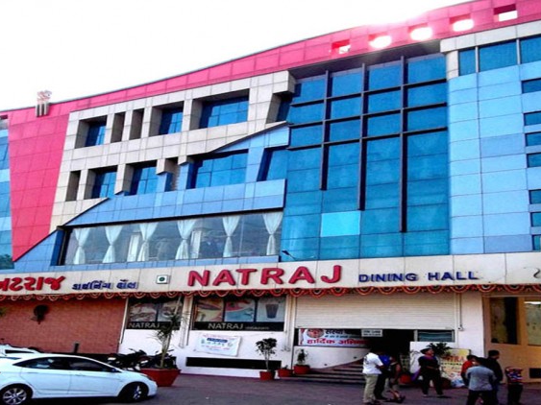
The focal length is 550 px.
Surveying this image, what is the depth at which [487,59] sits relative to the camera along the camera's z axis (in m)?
26.6

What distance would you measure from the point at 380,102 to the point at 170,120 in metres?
13.8

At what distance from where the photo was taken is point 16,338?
3383cm

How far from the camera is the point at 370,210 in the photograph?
2660 cm

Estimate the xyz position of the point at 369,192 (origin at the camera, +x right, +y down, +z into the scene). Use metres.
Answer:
(4.87, -0.50, 27.01)

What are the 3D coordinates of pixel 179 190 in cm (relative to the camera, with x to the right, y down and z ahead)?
(-531, -70, 3211)

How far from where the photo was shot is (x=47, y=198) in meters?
36.1

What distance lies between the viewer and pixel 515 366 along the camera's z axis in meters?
25.3

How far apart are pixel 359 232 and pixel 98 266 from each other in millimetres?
15986

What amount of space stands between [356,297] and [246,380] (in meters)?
6.44

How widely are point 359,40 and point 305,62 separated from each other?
3229 millimetres

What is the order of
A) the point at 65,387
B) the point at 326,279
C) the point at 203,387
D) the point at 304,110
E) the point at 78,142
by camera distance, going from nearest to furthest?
the point at 65,387 → the point at 203,387 → the point at 326,279 → the point at 304,110 → the point at 78,142

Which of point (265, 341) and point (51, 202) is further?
point (51, 202)

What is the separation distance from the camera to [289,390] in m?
20.4

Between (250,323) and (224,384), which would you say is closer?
(224,384)

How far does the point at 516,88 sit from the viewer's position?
25348mm

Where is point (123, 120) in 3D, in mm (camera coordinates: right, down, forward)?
(-9778, -5467, 36744)

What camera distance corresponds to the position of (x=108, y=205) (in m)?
34.0

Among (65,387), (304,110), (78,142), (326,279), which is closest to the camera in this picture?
(65,387)

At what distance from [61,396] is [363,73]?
2192 centimetres

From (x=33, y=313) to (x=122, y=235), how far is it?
748cm

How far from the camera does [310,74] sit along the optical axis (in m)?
31.1

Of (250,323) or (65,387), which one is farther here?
(250,323)
